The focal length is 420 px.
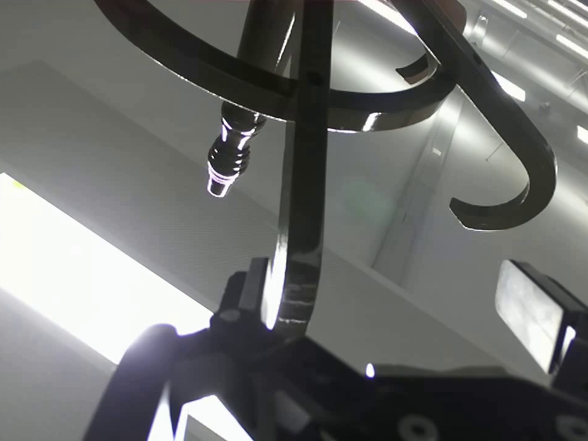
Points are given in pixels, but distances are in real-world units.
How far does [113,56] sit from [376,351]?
2019mm

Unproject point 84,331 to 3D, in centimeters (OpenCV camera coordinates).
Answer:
(-42.7, 22.6, 86.5)

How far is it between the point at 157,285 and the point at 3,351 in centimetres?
30.9

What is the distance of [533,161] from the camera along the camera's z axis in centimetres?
30.5

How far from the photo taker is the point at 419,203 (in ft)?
8.080

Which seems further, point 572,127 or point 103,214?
point 572,127

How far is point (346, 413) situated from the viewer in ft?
0.265

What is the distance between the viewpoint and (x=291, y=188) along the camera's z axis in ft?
0.609

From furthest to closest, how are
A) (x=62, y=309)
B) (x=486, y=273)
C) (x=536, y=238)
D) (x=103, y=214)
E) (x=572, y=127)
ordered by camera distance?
(x=572, y=127) → (x=536, y=238) → (x=486, y=273) → (x=103, y=214) → (x=62, y=309)

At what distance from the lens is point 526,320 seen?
141mm

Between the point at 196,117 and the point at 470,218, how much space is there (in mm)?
1972

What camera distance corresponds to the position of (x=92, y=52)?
2186 millimetres

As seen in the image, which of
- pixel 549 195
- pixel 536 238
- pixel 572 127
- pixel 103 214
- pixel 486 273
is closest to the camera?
pixel 549 195

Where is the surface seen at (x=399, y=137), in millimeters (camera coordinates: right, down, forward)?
(731, -577, 2901)

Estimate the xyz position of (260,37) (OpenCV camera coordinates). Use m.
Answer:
(-0.024, -0.134, 0.308)

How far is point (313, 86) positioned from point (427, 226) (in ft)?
7.452

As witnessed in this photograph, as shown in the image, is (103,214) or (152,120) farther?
(152,120)

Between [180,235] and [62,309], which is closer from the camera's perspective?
[62,309]

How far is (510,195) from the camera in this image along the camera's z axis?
114.99 inches

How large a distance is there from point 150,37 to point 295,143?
101mm

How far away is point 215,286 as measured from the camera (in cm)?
104.7

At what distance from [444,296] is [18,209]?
5.819ft

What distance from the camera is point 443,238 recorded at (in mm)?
2323
